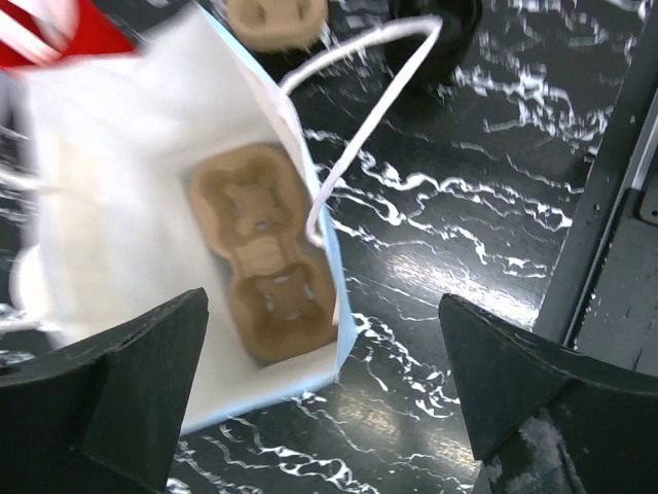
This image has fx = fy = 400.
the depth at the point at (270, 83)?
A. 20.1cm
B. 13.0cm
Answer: A. 20.1cm
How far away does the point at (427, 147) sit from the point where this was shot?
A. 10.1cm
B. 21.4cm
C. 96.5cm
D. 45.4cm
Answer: D. 45.4cm
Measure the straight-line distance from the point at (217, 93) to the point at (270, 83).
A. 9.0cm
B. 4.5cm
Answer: A. 9.0cm
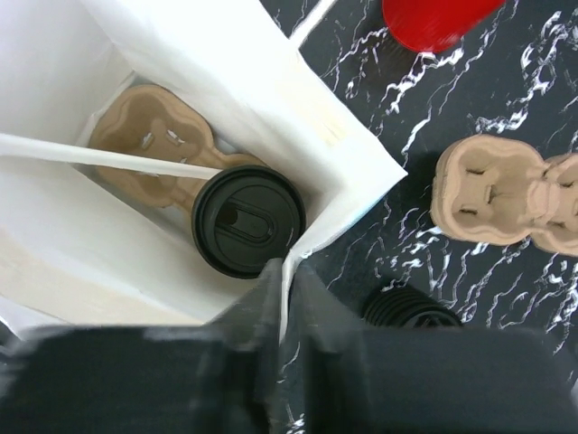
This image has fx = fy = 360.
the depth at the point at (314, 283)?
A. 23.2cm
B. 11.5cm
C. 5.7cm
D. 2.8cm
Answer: B. 11.5cm
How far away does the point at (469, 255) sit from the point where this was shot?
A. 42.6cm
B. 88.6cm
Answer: A. 42.6cm
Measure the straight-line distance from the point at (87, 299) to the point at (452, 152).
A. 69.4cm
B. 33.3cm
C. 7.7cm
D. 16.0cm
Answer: B. 33.3cm
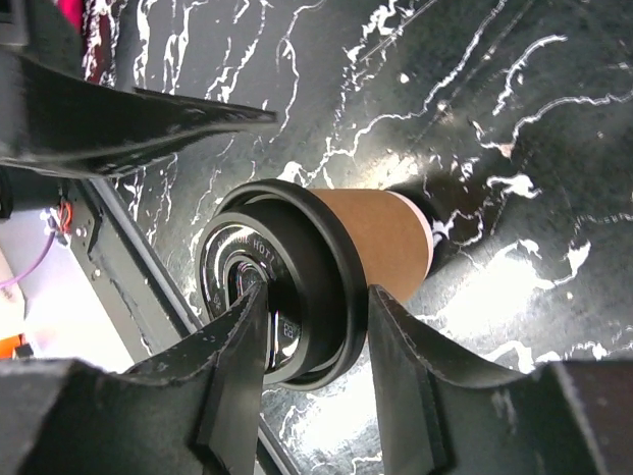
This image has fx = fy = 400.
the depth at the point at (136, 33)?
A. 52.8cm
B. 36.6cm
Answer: B. 36.6cm
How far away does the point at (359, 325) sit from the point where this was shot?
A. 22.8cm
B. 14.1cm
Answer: B. 14.1cm
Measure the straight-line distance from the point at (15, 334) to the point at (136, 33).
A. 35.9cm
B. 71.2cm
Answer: B. 71.2cm
